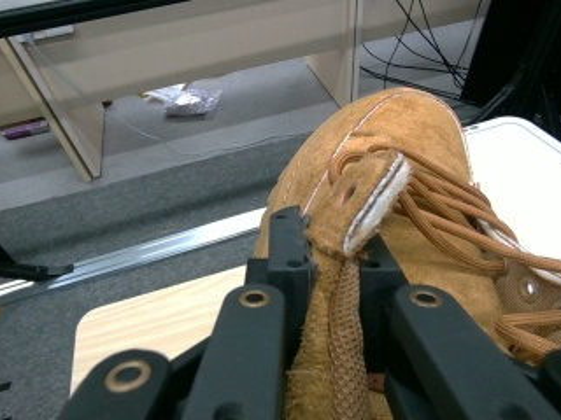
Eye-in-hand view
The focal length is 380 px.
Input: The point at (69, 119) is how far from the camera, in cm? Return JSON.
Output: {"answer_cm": 151.6}
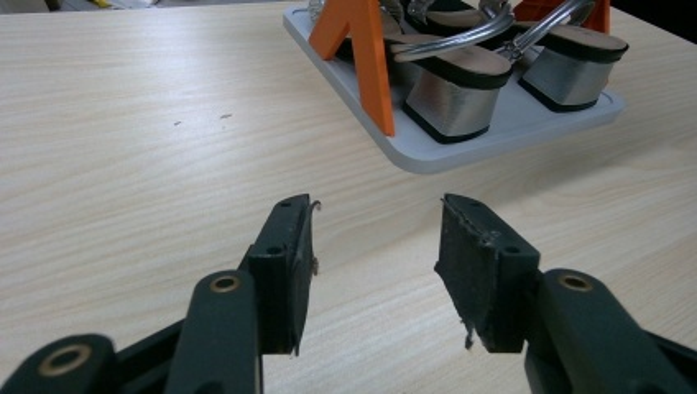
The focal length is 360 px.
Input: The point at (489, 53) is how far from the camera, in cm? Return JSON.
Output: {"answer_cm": 24.0}
